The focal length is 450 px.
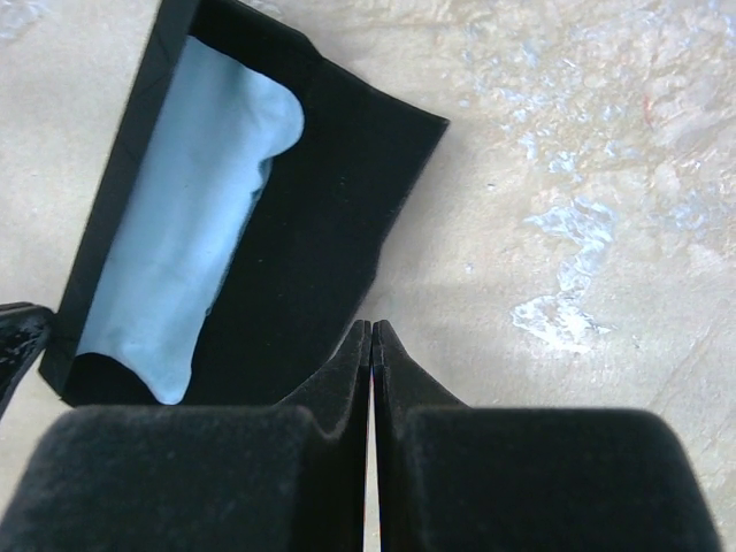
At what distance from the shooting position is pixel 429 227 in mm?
176

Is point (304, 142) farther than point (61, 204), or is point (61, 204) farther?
point (61, 204)

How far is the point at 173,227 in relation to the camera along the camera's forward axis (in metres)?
0.173

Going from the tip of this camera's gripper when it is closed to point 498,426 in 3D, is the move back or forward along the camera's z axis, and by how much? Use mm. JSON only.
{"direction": "back", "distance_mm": 116}

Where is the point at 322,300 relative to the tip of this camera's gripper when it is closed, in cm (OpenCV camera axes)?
(-2.0, -0.8, 3.3)

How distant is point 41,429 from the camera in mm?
221

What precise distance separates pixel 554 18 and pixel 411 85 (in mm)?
54

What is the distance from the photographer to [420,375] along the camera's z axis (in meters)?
0.097

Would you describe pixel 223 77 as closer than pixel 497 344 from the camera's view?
Yes

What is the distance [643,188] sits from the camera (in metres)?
0.163

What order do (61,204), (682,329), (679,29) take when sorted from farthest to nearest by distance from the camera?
1. (61,204)
2. (682,329)
3. (679,29)

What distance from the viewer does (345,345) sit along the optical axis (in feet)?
0.388

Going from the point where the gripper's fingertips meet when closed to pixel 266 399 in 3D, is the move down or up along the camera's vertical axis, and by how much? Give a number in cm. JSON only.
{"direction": "down", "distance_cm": 3.5}

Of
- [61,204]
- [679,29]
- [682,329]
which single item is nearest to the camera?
[679,29]

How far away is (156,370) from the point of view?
0.189 m

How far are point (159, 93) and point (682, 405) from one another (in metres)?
0.226

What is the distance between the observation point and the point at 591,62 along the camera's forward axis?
0.512ft

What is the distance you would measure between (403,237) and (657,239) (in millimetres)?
95

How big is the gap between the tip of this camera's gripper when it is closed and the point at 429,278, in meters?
0.042

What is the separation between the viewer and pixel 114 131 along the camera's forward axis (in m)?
0.183

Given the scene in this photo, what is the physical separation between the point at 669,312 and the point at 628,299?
0.64 inches

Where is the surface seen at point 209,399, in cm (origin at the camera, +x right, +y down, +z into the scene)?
(-7.3, 5.1, 19.7)

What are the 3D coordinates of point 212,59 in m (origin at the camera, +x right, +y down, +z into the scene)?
(-0.057, -0.078, 0.156)

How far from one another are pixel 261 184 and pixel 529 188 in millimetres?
101

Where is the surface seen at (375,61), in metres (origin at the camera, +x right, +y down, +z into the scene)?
(0.000, -0.081, 0.165)

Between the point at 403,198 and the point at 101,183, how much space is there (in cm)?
10.7
